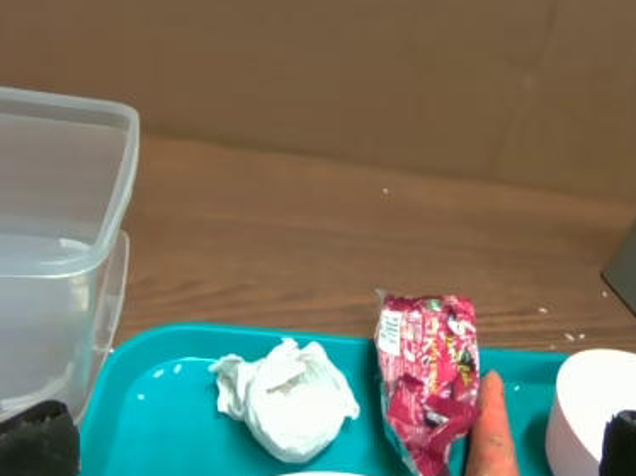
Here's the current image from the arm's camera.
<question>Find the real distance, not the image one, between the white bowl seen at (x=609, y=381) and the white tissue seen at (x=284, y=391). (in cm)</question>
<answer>Somewhere around 20.2cm.</answer>
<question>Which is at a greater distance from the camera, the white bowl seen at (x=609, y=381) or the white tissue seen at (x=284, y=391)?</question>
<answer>The white bowl.</answer>
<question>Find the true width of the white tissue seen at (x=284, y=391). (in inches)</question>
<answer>About 2.2in.</answer>
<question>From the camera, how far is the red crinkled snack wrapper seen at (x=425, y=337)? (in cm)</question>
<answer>34.3cm, roughly.</answer>
